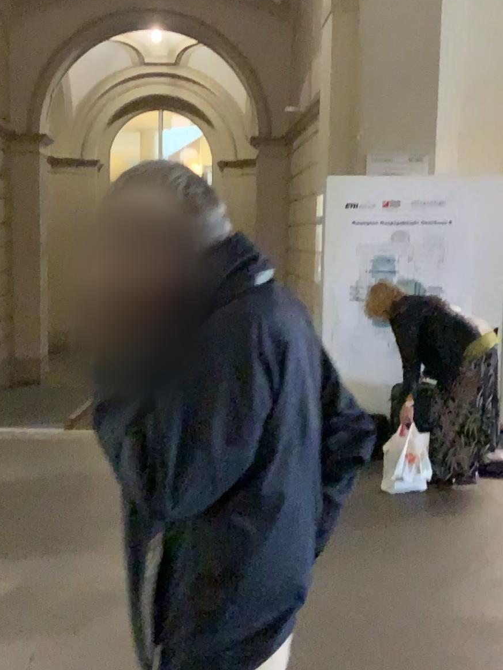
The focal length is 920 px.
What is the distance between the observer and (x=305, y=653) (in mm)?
3402

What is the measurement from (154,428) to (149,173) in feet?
1.39

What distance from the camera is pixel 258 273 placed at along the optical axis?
1.53 m

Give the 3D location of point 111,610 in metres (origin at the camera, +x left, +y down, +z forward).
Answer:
(0.57, 1.11, 3.71)

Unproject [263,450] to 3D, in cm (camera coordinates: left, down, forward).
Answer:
(-2, 18, 143)

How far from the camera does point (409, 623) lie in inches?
147

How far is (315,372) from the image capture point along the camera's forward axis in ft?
4.94

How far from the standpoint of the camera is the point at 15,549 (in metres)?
4.35

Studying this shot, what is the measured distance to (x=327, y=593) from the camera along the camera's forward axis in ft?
13.2

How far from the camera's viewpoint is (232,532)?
1.45m

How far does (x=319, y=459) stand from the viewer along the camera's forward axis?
1.60 meters

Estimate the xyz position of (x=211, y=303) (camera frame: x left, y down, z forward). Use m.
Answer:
(0.07, -0.05, 1.49)

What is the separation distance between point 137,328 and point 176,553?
14.3 inches

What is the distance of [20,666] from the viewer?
3200 mm
